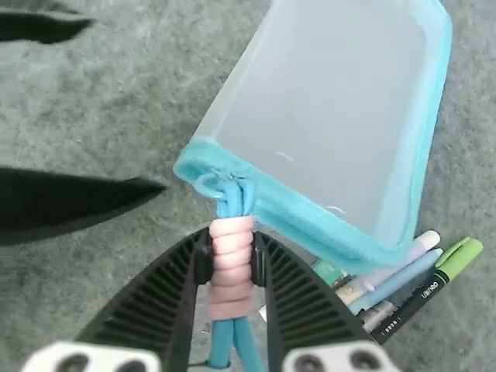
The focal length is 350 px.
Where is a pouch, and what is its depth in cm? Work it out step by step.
Pixel: (332, 117)
Edges: (213, 100), (430, 144)
Apparent size = √((430 − 213)² + (144 − 100)²) = 221 px
True size ≈ 16.9 cm
Depth = focal length × true size / apparent size = 350 × 16.9 / 221 = 26.8 cm
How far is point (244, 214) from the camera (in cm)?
13.2
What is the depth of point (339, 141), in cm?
26.3
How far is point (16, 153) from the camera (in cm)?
24.1
